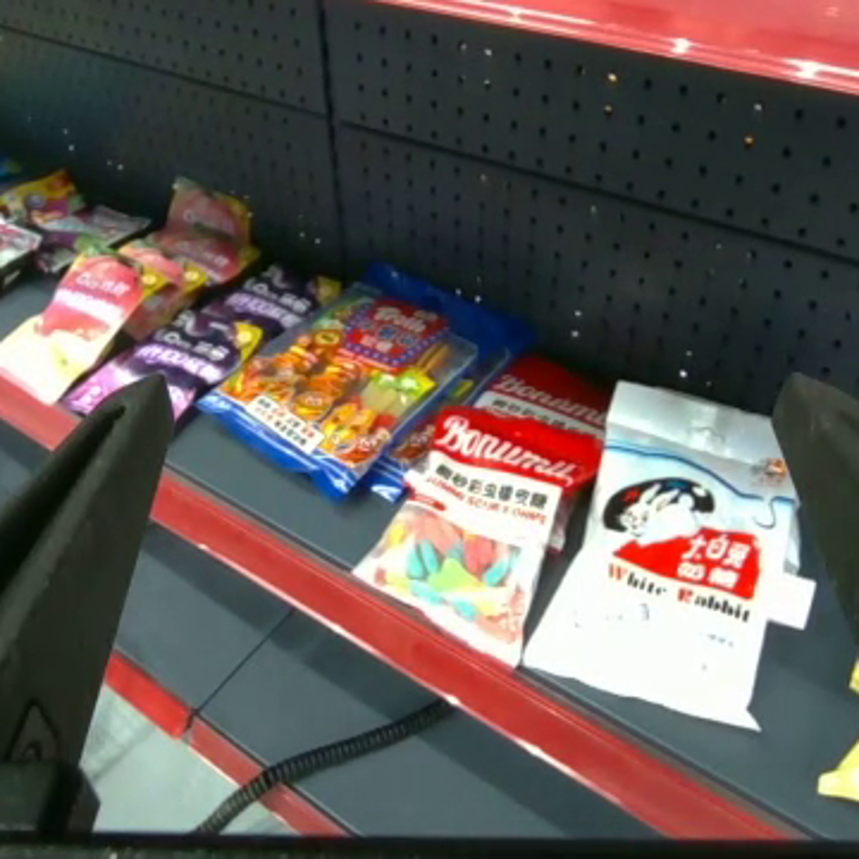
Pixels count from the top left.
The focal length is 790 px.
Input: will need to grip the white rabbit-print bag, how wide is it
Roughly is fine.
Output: 5 in
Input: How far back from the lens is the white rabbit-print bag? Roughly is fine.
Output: 19 in
